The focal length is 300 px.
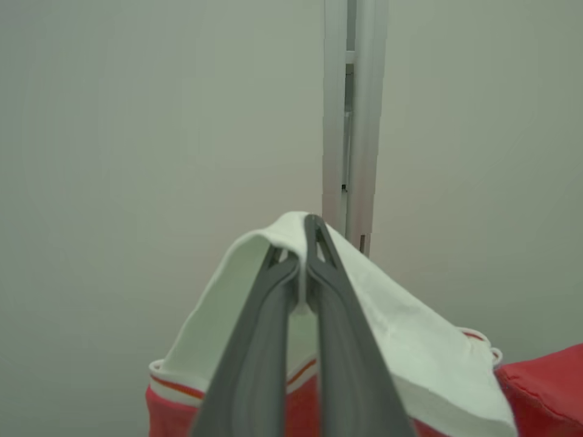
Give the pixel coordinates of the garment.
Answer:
[414, 346]

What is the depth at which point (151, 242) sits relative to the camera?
359mm

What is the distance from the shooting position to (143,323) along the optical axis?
388 millimetres

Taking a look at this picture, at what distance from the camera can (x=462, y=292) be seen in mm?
531

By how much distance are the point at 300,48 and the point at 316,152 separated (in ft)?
0.406

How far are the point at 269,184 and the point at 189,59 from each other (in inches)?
6.53

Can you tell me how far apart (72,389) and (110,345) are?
0.084 meters

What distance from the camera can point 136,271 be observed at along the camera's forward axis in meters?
0.365

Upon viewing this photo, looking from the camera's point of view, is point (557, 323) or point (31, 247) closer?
point (31, 247)

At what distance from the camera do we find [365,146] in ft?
1.334

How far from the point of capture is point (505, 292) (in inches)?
22.17

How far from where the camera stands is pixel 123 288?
36.7cm

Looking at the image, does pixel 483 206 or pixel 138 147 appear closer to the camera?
pixel 138 147

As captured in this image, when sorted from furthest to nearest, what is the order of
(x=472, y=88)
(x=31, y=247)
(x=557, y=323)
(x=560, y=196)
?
(x=557, y=323) → (x=560, y=196) → (x=472, y=88) → (x=31, y=247)

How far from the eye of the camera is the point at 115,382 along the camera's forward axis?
402 mm

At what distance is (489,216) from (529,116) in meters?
0.176

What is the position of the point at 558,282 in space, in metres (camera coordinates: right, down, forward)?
(0.562, 0.136, 0.602)

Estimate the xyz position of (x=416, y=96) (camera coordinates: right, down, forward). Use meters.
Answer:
(0.175, -0.171, 0.401)
